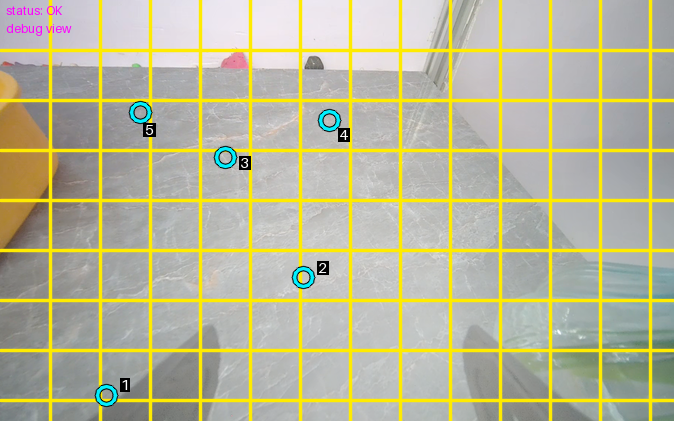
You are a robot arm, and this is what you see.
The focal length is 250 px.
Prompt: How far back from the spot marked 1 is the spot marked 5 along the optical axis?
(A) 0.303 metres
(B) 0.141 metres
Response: B

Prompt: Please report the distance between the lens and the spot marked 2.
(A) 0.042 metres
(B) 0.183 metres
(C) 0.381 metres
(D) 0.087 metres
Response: B

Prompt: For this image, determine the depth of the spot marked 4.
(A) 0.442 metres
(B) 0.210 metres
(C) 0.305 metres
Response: C

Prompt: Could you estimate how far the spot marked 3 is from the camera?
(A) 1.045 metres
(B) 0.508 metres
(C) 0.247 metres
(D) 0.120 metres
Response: C

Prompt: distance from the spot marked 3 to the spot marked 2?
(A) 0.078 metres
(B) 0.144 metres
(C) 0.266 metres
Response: B

